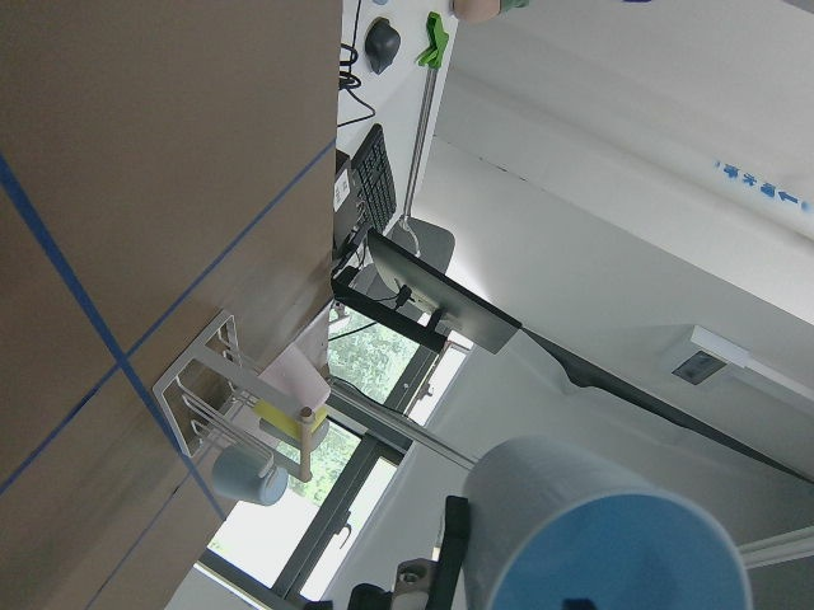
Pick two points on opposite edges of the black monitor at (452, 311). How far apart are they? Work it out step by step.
Real size: about 31.5 cm
Endpoints: (373, 262), (502, 343)
Size in pixels = sqrt((502 - 373)^2 + (343 - 262)^2) = 152 px
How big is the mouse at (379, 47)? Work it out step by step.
Real size: about 7.7 cm
Endpoints: (371, 66), (390, 25)
Size in pixels = sqrt((390 - 371)^2 + (66 - 25)^2) = 45 px
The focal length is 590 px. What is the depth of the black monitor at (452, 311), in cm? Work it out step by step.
Depth = focal length * real size / size in pixels = 590 * 31.5 / 152 = 122.3 cm
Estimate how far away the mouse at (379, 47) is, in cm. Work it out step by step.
Depth = focal length * real size / size in pixels = 590 * 7.7 / 45 = 101.0 cm
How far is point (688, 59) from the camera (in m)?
2.365
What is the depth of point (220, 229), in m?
0.642
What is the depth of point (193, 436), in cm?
86.2
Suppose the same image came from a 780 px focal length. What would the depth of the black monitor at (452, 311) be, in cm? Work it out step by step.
Depth = focal length * real size / size in pixels = 780 * 31.5 / 152 = 161.6 cm
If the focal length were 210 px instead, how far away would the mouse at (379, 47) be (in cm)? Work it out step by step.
Depth = focal length * real size / size in pixels = 210 * 7.7 / 45 = 35.9 cm
